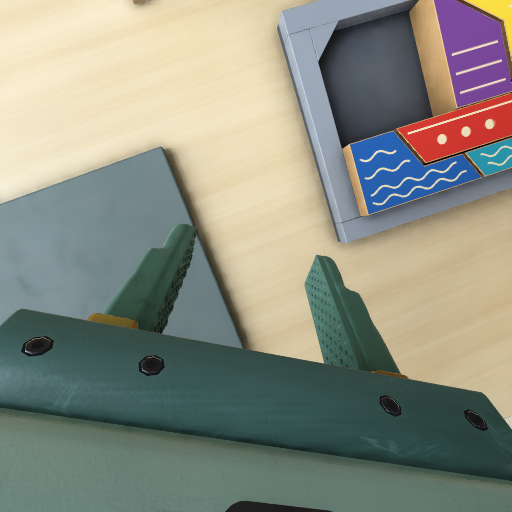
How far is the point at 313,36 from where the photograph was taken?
0.664 feet

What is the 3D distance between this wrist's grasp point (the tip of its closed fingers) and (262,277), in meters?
0.082

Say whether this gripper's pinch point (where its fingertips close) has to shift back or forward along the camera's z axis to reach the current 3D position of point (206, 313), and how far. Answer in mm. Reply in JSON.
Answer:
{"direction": "forward", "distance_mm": 70}

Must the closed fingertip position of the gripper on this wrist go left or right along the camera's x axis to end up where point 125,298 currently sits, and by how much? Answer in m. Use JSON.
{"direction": "left", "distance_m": 0.038}

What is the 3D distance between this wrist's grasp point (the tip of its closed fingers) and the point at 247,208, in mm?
83

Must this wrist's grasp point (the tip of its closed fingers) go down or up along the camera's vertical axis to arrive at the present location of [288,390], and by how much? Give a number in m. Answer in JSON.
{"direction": "down", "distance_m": 0.027}

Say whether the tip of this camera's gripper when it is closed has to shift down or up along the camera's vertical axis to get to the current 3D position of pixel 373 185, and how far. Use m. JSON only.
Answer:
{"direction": "up", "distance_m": 0.050}

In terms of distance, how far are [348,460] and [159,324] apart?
0.063 metres

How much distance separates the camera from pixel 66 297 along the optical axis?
0.694ft

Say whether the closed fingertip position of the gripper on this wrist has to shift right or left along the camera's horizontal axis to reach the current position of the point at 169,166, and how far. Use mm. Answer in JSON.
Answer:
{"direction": "left", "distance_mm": 61}

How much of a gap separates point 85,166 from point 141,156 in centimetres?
4.3

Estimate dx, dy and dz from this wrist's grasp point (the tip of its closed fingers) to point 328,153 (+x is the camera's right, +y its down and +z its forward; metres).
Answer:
(0.054, -0.075, 0.058)

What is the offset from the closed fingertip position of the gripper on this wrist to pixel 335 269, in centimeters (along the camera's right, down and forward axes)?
(4.0, 0.6, -1.2)

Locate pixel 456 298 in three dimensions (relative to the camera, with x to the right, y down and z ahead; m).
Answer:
(0.174, 0.037, 0.252)

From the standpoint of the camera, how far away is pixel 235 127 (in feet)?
0.722

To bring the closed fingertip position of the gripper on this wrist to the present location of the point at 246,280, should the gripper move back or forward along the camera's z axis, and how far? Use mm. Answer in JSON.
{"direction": "forward", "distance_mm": 79}

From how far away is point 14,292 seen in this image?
0.681 ft

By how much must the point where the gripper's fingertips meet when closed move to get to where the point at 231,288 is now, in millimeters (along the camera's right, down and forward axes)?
(-18, 25, 78)

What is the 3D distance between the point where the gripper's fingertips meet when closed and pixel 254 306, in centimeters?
9.1

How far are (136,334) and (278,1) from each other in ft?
0.851
